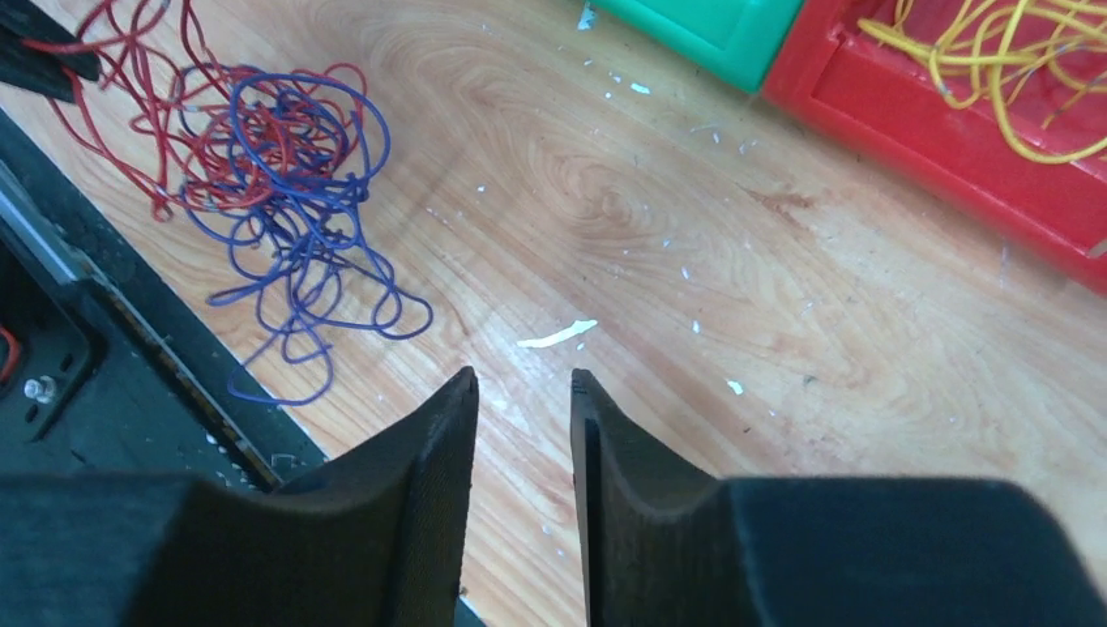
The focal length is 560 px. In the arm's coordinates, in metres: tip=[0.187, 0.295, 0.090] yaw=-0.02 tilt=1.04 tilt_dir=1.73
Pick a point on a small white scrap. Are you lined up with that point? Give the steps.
Small white scrap: pixel (582, 325)
Spot straight below the gripper: (592, 386)
Offset right in the picture ≈ -0.003 m
Offset up in the picture ≈ 0.024 m
Picture right, in the arm's axes = (cos(yaw), sin(yaw)) = (cos(-0.02), sin(-0.02)) = (1.000, -0.020)
Picture up, in the arm's axes = (-sin(yaw), cos(yaw)) = (0.020, 1.000)
Move = offset right · picture right + offset up · picture up = -0.003 · (1.000, -0.020) + 0.024 · (0.020, 1.000) = (-0.003, 0.024) m
Goal = tip + move = (0.187, 0.295) + (-0.003, 0.024) = (0.184, 0.319) m
Distance to move = √((-0.003)² + 0.024²) = 0.024 m
Lined up (within 0.02 m)? 0.024 ≥ 0.02, so no
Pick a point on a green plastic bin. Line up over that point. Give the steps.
Green plastic bin: pixel (727, 33)
Spot straight below the gripper: (592, 386)
Offset right in the picture ≈ 0.057 m
Offset up in the picture ≈ 0.115 m
Picture right, in the arm's axes = (cos(yaw), sin(yaw)) = (cos(-0.02), sin(-0.02)) = (1.000, -0.020)
Picture up, in the arm's axes = (-sin(yaw), cos(yaw)) = (0.020, 1.000)
Move = offset right · picture right + offset up · picture up = 0.057 · (1.000, -0.020) + 0.115 · (0.020, 1.000) = (0.059, 0.114) m
Goal = tip + move = (0.187, 0.295) + (0.059, 0.114) = (0.246, 0.409) m
Distance to move = √(0.059² + 0.114²) = 0.128 m
Lined up before moving (within 0.02 m)? 0.128 ≥ 0.02, so no
